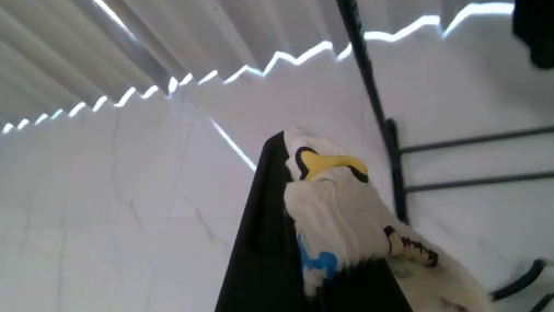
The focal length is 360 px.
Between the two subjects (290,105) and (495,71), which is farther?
(290,105)

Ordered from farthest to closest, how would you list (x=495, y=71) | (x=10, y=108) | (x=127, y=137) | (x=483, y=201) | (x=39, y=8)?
1. (x=10, y=108)
2. (x=127, y=137)
3. (x=39, y=8)
4. (x=495, y=71)
5. (x=483, y=201)

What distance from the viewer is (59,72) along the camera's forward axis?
178.6 centimetres

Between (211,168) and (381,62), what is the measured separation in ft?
2.661

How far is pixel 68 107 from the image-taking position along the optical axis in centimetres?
205.7

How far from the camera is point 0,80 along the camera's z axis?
1.847 m

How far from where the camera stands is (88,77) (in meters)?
1.801

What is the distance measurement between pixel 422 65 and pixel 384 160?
0.423m

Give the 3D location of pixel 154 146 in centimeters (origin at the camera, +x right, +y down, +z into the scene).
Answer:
(-58.4, -4.5, 166.8)

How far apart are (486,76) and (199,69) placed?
1.208m

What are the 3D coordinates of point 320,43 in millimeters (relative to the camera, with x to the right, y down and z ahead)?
(187, -489, 1547)

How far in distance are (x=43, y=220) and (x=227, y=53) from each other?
1.224 metres

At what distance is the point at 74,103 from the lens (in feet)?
6.597

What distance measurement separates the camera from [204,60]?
5.464 ft

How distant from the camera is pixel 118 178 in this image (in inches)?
64.88

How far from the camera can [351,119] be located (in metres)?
1.355

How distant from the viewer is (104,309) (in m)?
1.313

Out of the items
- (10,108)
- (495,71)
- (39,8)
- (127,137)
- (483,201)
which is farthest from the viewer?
(10,108)

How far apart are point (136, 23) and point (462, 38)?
1316mm

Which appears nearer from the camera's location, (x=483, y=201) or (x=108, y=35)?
(x=483, y=201)

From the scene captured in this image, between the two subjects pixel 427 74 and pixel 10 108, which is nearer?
pixel 427 74

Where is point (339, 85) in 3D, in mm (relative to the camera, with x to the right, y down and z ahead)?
(254, -283, 1453)

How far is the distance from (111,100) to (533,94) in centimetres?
192.2
